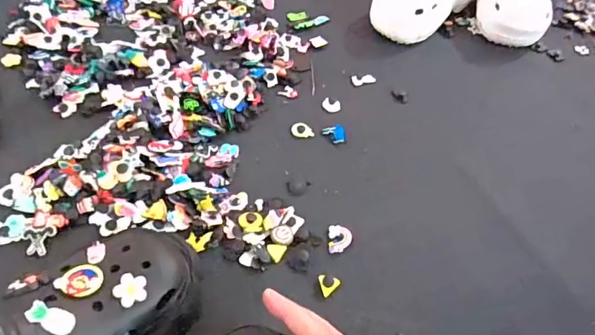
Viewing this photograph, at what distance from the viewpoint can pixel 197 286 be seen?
1.287 feet

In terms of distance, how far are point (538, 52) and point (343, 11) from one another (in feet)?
1.090

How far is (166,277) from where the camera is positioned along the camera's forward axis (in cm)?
36.9

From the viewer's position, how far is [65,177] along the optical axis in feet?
1.616

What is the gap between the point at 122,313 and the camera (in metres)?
0.342

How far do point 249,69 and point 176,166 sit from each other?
7.63 inches

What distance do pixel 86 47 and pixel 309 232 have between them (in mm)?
420

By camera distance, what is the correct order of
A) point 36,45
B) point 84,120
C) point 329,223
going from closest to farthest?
point 329,223, point 84,120, point 36,45

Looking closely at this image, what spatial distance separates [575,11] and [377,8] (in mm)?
400

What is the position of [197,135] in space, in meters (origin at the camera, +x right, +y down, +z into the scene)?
(-0.121, -0.040, 0.551)

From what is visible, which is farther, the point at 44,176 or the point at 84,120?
the point at 84,120

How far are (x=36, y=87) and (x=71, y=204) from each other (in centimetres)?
20.9

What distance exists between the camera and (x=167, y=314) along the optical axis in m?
0.363

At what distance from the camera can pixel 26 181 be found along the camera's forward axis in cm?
49.4

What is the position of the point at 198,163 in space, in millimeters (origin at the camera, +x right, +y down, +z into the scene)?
(-114, -5, 525)

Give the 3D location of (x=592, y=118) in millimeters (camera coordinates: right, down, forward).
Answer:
(499, -84, 755)

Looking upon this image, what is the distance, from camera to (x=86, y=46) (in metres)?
0.634

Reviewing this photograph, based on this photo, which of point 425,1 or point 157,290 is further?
point 425,1

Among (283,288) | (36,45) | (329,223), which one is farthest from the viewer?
(36,45)

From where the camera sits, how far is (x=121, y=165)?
491 mm

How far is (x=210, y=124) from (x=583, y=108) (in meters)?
0.624

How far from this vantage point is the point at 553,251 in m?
1.200

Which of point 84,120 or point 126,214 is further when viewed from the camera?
point 84,120
